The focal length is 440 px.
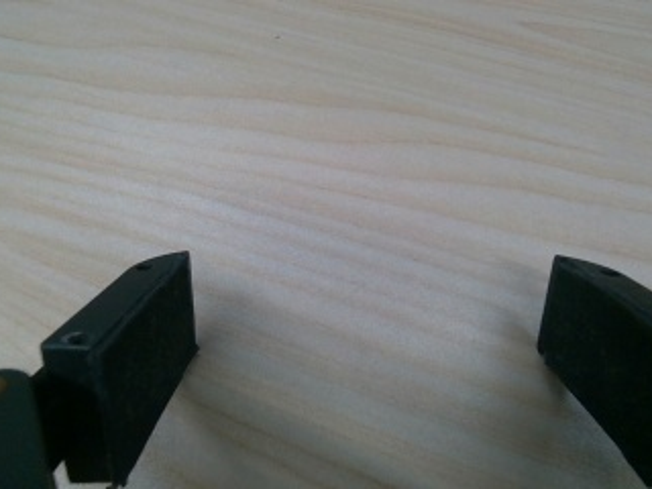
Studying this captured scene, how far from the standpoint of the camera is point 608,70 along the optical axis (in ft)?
0.487

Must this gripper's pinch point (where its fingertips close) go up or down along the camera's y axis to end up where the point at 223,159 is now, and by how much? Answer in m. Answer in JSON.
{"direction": "up", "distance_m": 0.031}

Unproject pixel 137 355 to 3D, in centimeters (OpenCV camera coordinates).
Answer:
(-2.8, 1.7, 6.6)

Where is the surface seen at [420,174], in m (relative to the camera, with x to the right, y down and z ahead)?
(0.027, -0.020, 0.126)

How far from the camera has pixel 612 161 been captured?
12.9cm

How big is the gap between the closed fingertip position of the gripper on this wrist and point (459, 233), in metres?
0.029

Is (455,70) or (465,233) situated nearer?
(465,233)

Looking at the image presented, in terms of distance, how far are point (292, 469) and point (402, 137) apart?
94mm

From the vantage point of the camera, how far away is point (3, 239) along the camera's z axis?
0.115 metres

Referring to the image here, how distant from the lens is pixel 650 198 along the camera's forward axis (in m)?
0.123

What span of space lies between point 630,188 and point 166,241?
129mm

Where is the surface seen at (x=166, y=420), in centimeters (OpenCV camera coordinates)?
(-3.4, 3.7, 9.3)

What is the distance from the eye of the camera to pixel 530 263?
11.2cm

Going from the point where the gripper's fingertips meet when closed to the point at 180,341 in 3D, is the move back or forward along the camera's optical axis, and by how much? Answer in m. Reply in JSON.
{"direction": "back", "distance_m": 0.032}

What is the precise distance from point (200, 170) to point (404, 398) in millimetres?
82

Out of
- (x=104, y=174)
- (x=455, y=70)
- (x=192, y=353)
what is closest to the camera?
(x=192, y=353)

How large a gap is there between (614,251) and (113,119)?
0.148m

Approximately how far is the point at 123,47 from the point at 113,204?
6.7 centimetres

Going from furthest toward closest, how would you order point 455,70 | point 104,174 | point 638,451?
point 455,70
point 104,174
point 638,451

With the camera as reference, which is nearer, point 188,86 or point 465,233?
point 465,233

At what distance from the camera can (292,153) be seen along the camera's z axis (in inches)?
5.10

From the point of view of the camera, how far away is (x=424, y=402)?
0.096m

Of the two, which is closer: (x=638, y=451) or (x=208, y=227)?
(x=638, y=451)

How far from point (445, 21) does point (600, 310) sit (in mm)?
128

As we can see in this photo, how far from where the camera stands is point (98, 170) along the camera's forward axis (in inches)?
4.96

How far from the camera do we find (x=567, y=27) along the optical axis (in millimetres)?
160

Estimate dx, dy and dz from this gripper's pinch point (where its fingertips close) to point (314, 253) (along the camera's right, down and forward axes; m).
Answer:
(-0.011, -0.004, 0.001)
